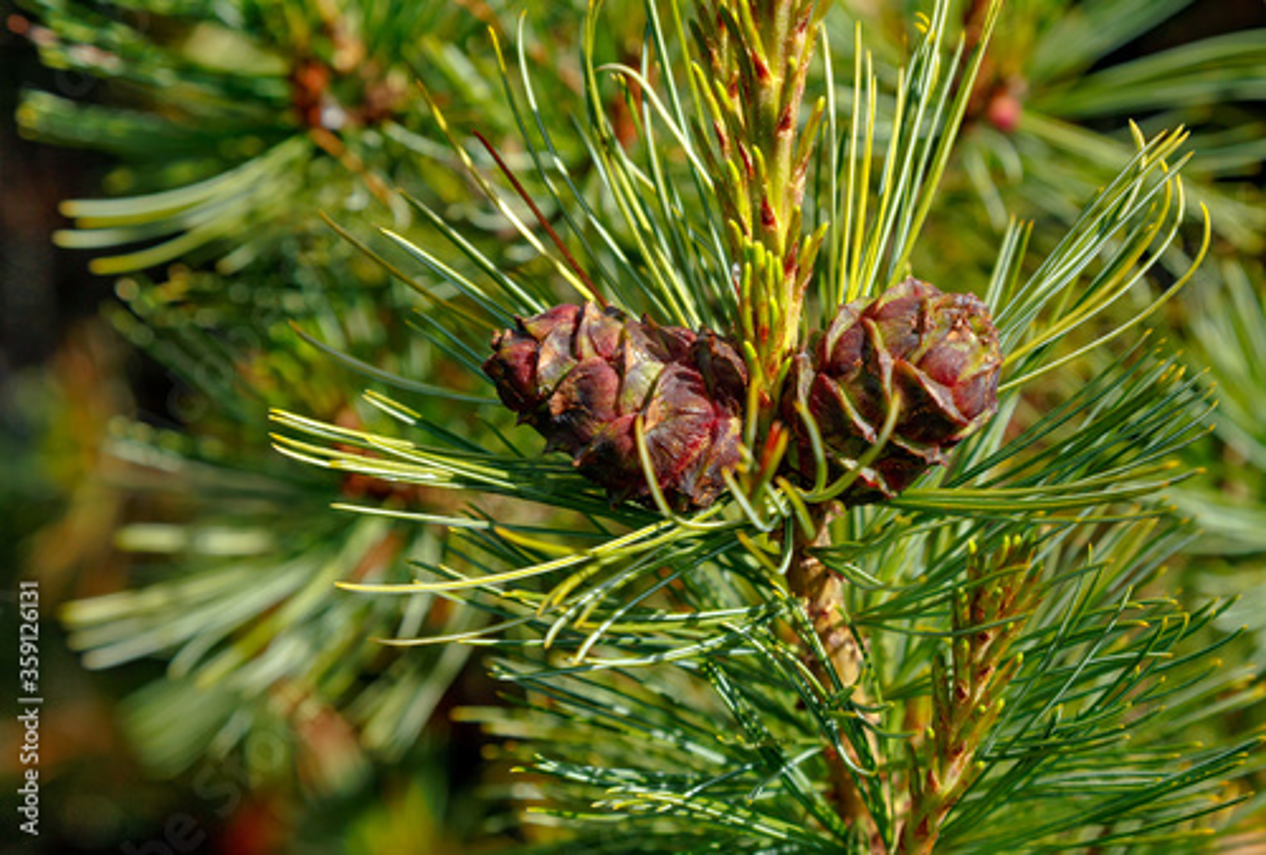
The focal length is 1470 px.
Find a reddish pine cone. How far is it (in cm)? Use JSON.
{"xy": [621, 388], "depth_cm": 28.1}
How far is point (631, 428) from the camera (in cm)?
28.0
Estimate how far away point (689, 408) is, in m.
0.283
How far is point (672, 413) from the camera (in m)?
0.283
